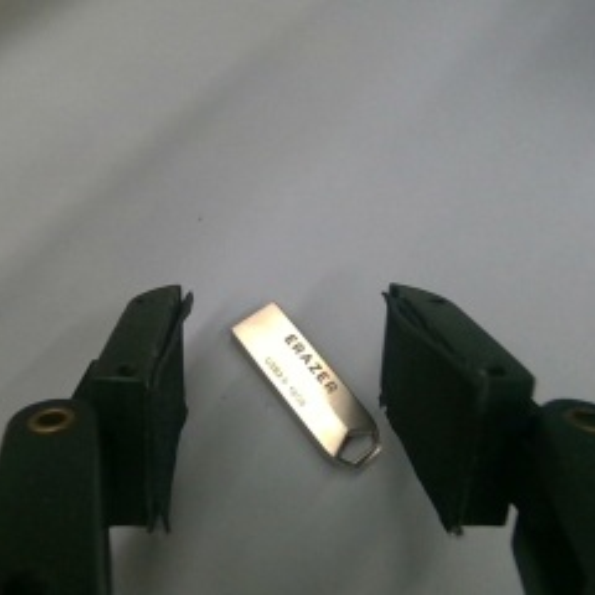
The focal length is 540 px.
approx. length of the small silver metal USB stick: 3.8 cm
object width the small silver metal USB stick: 1.2 cm
